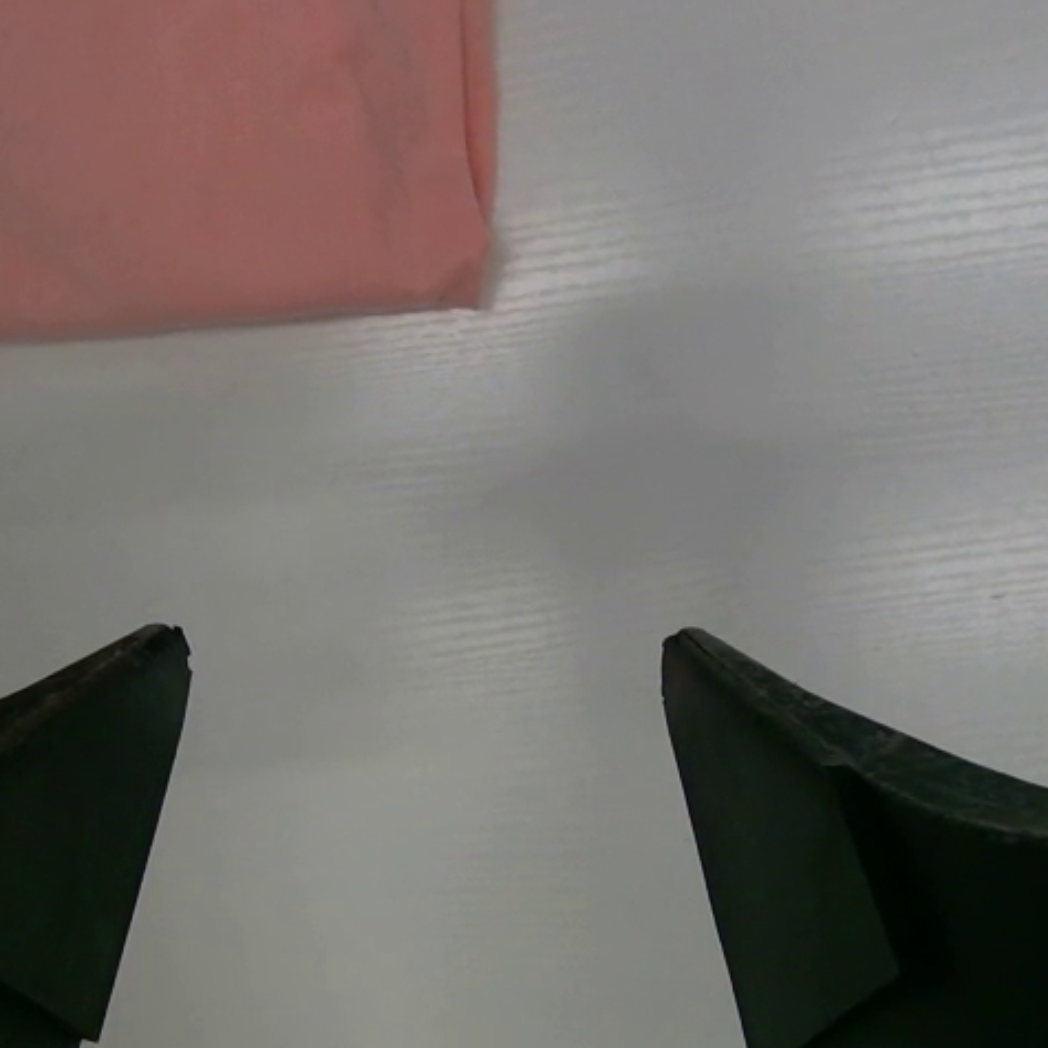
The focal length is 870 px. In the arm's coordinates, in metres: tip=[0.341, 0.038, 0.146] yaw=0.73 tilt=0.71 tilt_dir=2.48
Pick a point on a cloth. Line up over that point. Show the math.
Cloth: at (12, 166)
Where the gripper would land: (502, 514)
Offset right in the image ~ -0.135 m
Offset up in the image ~ 0.104 m
Image right, in the arm's axes = (cos(yaw), sin(yaw)) = (cos(0.73), sin(0.73)) = (0.745, 0.667)
Image up, in the arm's axes = (-sin(yaw), cos(yaw)) = (-0.667, 0.745)
Move = offset right * image right + offset up * image up = -0.135 * (0.745, 0.667) + 0.104 * (-0.667, 0.745) = (-0.170, -0.013) m
New position = tip + move = (0.341, 0.038) + (-0.170, -0.013) = (0.171, 0.025) m
Length of the move = sqrt((-0.170)**2 + (-0.013)**2) = 0.170 m
Already lined up (within 0.02 m)? 0.170 >= 0.02, so no
